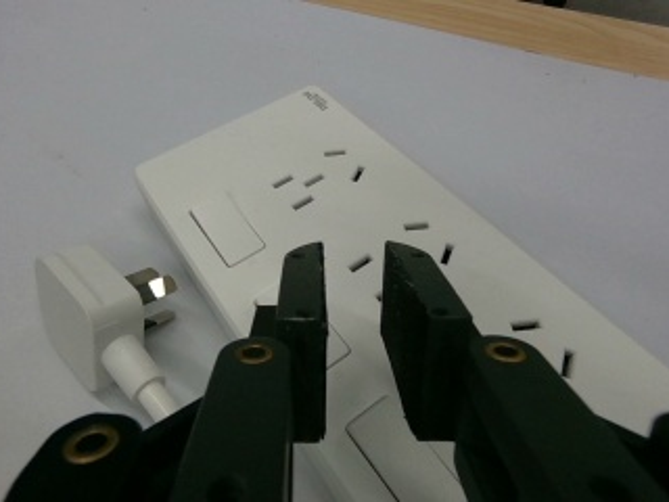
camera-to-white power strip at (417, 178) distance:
15.9 centimeters
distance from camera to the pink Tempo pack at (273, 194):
Not found
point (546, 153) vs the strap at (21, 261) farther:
Not in view
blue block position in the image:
Not in frame
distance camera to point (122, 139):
21.5 centimeters
